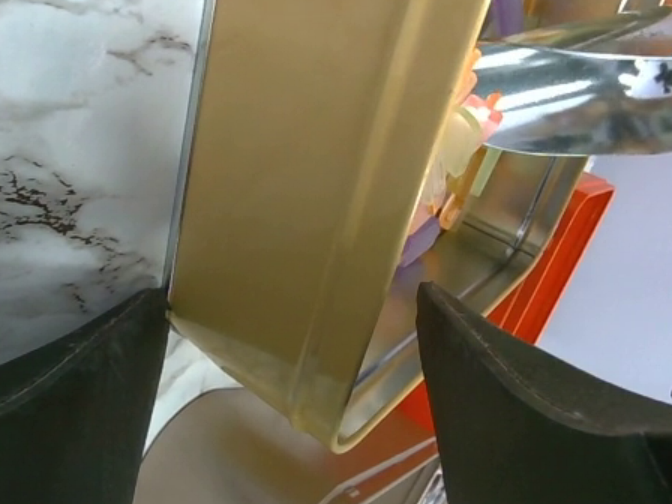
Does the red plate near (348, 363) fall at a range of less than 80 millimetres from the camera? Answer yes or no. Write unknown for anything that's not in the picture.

unknown

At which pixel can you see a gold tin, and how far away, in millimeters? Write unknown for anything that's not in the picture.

(323, 110), 111 millimetres

